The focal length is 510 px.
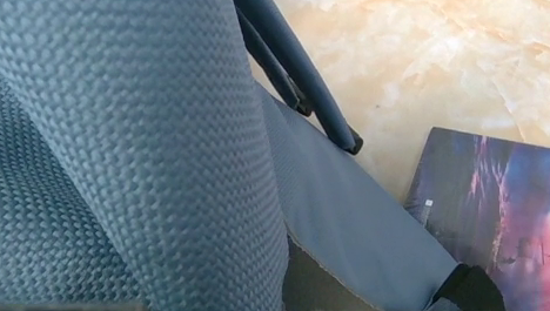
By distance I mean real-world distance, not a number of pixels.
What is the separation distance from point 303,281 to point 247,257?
0.078ft

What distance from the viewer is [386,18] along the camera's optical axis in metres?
0.483

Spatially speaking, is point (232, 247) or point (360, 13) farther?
point (360, 13)

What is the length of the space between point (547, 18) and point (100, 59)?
477 millimetres

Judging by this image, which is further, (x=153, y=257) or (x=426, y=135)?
(x=426, y=135)

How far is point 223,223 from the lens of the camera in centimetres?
6.3

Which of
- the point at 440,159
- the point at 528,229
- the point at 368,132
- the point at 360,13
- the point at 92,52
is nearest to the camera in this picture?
the point at 92,52

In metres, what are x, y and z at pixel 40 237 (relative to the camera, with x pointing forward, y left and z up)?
(0.065, 0.030, -0.011)

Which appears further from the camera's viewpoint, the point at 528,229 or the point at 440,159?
the point at 440,159

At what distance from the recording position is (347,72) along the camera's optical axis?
467 mm

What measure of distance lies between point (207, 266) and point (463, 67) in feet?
1.391

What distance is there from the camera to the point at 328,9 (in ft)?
1.660

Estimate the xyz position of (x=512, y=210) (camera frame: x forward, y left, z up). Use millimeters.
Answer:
(349, -161, -37)

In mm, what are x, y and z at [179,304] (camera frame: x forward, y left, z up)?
(62, 12, -18)

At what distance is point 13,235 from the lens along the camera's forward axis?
6.4 cm

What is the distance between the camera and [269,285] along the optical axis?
0.068 metres

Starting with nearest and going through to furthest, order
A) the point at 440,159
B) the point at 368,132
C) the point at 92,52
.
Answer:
the point at 92,52
the point at 440,159
the point at 368,132

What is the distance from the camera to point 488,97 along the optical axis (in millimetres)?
421

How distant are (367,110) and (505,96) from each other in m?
0.113

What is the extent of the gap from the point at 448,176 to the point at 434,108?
0.071m

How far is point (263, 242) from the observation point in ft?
0.223

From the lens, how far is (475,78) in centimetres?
43.2
